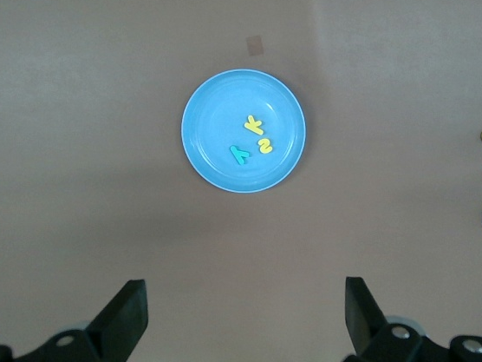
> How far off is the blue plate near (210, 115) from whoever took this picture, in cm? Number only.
54.6
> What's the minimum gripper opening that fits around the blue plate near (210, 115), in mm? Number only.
199
